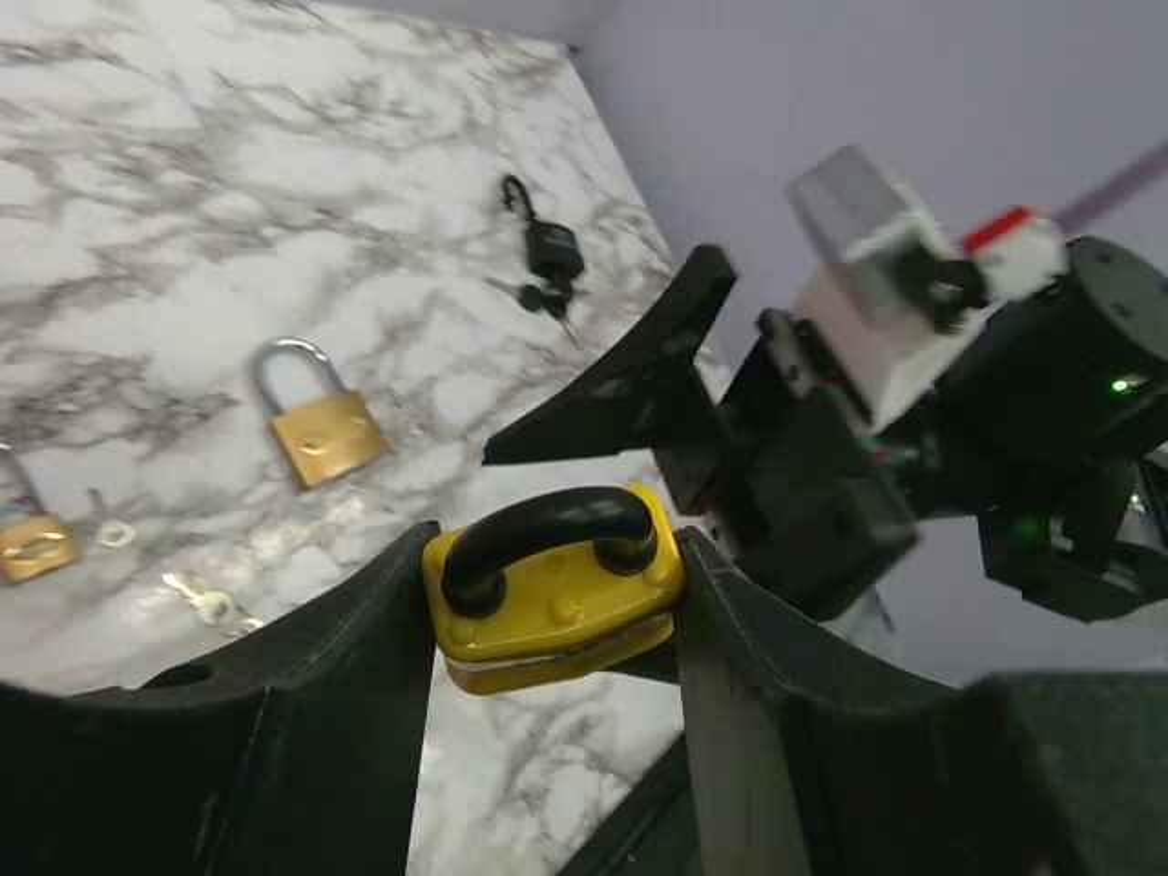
How long is the small brass padlock near (331,437) in actual size (cm)? 10.5
Distance of the small brass padlock near (331,437) from the lens (cm)? 46.9
Find the distance between the yellow padlock near (557,588) and the camera. Use cm. 11.7
